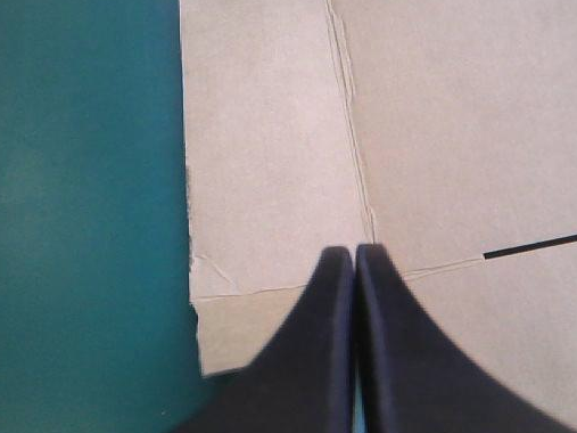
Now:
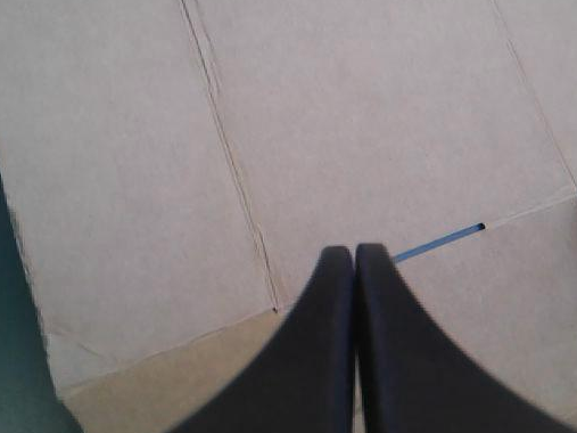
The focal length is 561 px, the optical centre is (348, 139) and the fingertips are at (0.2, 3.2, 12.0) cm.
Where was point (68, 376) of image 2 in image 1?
[201, 289]
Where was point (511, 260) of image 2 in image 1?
out of view
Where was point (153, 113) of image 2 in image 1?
[297, 110]
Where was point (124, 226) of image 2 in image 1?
[262, 189]
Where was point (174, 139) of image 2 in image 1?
[310, 130]
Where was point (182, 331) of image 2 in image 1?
[293, 276]
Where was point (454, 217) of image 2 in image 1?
[563, 222]
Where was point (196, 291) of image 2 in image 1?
[309, 248]
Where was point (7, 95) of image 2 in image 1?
[198, 90]
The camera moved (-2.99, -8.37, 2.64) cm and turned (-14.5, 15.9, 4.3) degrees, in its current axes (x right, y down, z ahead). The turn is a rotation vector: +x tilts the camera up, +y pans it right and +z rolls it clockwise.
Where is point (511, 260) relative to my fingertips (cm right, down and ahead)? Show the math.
In image 1: out of view, so can't triangulate
Depth ≈ 30.3 cm
Right of the camera = (x - centre x) · depth / focal length = (511 - 348) · 30.3 / 561 = 8.8 cm
Down from the camera = (y - centre y) · depth / focal length = (260 - 139) · 30.3 / 561 = 6.5 cm
Offset = (right, down, depth) - fingertips = (8.8, 6.5, 30.3) - (0.2, 3.2, 12.0) = (8.6, 3.3, 18.3) cm
Between the fingers? no
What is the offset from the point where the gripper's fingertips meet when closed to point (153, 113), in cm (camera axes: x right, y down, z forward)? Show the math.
In image 1: (297, 110)
Lens distortion: small
Corrected for the turn = (297, 110) rotated by (14.5, -15.9, -4.3) degrees = (116, -35)
Disparity in y = -35 - 113 = -148 px
Pixels from centre = -35 - 139 = -174 px
Depth = (focal length · move down - pixels from centre · move ahead) / disparity = (561 · (-8.37) - (-174) · 2.64) / (-148) = (-4695.57 - (-459.36)) / (-148) = -4236.21 / (-148) = 28.6 cm
Right of the camera = (x - centre x) · depth / focal length = (153 - 348) · 28.6 / 561 = -9.9 cm
Down from the camera = (y - centre y) · depth / focal length = (113 - 139) · 28.6 / 561 = -1.3 cm
Offset = (right, down, depth) - fingertips = (-9.9, -1.3, 28.6) - (0.2, 3.2, 12.0) = (-10.1, -4.5, 16.6) cm
Between the fingers? no
